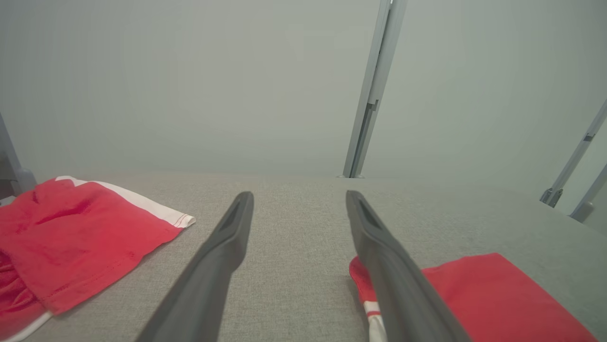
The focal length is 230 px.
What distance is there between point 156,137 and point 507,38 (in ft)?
3.599

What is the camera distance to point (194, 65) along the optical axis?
0.584 metres

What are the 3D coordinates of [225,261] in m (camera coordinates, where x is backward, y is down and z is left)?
(-0.073, 0.025, 0.025)

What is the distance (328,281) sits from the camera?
24.1 cm

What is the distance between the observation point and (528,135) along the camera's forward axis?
2.860ft

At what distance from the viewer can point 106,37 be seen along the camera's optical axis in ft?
1.699

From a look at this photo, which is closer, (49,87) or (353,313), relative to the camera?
(353,313)

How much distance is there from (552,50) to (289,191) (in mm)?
1024

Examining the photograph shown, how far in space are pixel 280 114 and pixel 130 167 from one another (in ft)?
1.536

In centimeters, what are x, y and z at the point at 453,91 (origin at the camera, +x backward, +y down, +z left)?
(-74.8, -29.5, -48.9)

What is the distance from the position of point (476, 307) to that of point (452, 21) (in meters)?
0.772

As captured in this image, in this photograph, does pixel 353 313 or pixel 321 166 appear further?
pixel 321 166

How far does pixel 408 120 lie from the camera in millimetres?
775

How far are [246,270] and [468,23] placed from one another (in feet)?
2.881

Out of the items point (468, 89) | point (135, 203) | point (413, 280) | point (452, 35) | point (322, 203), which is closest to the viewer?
point (413, 280)

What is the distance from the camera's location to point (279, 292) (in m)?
0.225

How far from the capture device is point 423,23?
640 millimetres

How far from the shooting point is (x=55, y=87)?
0.539 m

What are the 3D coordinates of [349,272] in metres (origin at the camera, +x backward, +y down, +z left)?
(-0.234, 0.091, -0.046)

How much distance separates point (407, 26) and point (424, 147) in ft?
1.293

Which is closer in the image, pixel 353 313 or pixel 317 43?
pixel 353 313

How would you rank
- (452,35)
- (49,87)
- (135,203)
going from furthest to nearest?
(452,35), (49,87), (135,203)

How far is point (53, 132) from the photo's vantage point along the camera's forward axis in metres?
0.586
